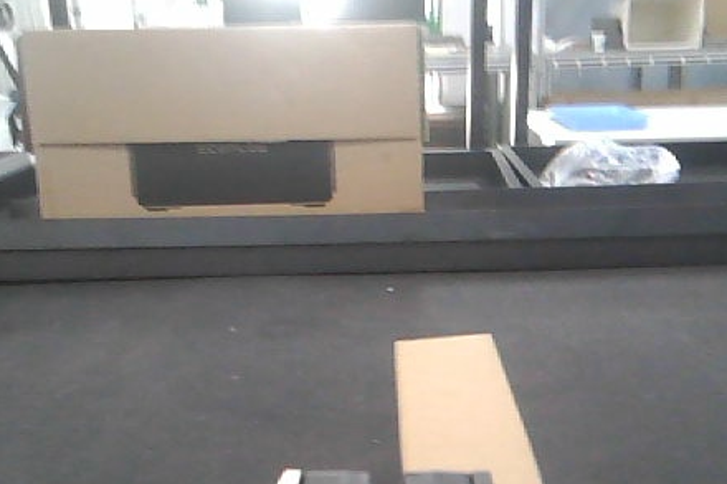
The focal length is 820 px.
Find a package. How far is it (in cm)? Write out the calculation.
Position in the image: (600, 162)
Opposite edges: (549, 163), (678, 163)
Size in pixels = 678 - 549 = 129 px
Actual size ≈ 26.3 cm
Depth = focal length · actual size / size in pixels = 820 · 26.3 / 129 = 167.2 cm
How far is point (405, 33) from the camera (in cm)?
96.3
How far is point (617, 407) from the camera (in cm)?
68.9
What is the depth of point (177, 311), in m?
0.925
